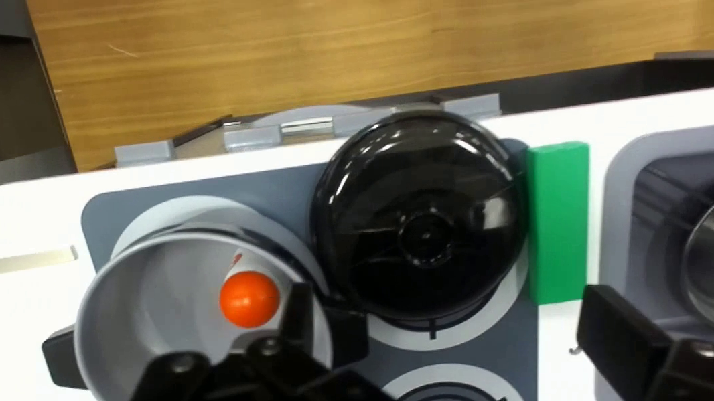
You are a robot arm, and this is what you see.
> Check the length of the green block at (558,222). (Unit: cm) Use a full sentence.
The actual length of the green block at (558,222) is close to 9.2 centimeters.
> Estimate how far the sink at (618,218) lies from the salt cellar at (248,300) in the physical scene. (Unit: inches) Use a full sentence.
The actual distance between the salt cellar at (248,300) and the sink at (618,218) is close to 8.4 inches.
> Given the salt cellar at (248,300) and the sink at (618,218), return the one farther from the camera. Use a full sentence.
Between the salt cellar at (248,300) and the sink at (618,218), the one lying at greater depth is the sink.
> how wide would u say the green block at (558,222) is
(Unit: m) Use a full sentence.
From the image, the width of the green block at (558,222) is estimated at 0.031 meters.
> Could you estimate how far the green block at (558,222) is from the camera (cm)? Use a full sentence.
In camera coordinates, the green block at (558,222) has a depth of 26.8 centimeters.
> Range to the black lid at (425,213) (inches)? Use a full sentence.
The black lid at (425,213) appears at a camera distance of 10.4 inches.
